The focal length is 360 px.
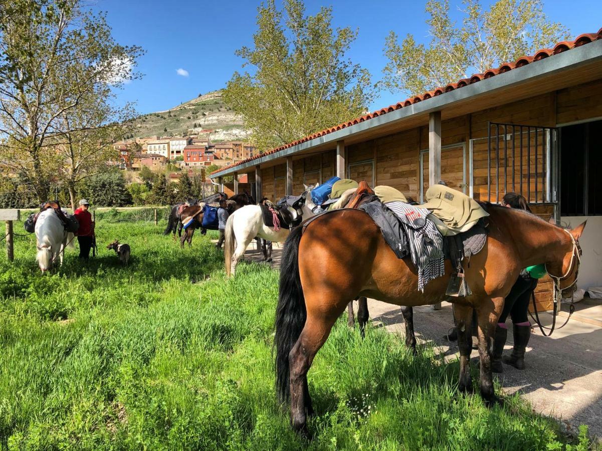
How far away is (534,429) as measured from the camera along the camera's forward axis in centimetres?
222

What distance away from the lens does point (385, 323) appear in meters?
4.96

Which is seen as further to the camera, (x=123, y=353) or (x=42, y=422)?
(x=123, y=353)

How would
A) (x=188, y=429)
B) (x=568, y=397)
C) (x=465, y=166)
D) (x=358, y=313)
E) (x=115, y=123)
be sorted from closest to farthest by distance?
(x=188, y=429)
(x=568, y=397)
(x=358, y=313)
(x=465, y=166)
(x=115, y=123)

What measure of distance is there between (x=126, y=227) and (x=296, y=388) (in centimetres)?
1928

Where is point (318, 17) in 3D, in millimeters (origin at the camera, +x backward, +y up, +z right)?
(-21219, 12173, 996)

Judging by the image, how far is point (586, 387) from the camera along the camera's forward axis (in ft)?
10.3

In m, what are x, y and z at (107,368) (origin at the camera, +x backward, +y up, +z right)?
(-3.32, -1.31, -1.78)

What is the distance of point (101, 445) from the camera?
2.24 m

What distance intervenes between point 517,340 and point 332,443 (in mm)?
2292

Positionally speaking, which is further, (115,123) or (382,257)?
(115,123)

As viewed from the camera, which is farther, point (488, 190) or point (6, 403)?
point (488, 190)

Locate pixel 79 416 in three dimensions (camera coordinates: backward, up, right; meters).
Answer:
(-2.52, -1.32, -1.54)

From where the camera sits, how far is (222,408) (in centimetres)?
251

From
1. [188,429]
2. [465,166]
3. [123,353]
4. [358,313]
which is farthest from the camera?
[465,166]

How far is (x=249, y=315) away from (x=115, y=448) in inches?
100

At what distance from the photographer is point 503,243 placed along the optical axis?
2.87 m

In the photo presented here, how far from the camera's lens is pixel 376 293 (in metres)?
2.79

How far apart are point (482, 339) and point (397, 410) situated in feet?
3.03

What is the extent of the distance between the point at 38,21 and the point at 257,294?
723 centimetres

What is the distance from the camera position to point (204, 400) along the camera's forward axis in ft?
8.73

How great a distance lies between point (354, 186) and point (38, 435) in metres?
3.50

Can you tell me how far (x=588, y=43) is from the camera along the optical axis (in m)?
3.33
